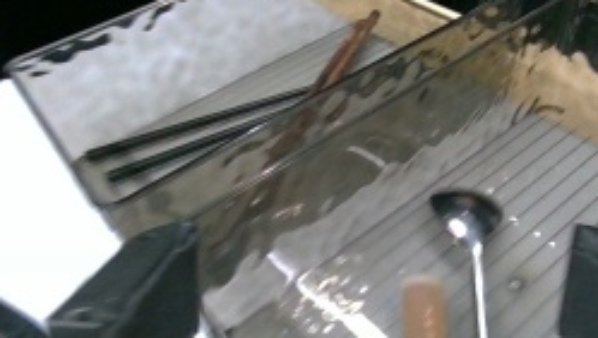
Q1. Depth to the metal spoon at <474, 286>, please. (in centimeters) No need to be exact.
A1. Maybe 24 cm.

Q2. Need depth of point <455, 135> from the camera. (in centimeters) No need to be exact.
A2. I'd estimate 29 cm.

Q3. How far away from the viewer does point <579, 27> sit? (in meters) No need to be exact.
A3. The depth is 0.29 m.

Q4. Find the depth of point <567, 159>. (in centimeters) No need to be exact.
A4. The camera is 29 cm from point <567, 159>.

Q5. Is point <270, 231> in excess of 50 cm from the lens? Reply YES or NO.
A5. NO

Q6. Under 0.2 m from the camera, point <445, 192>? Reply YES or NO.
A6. NO

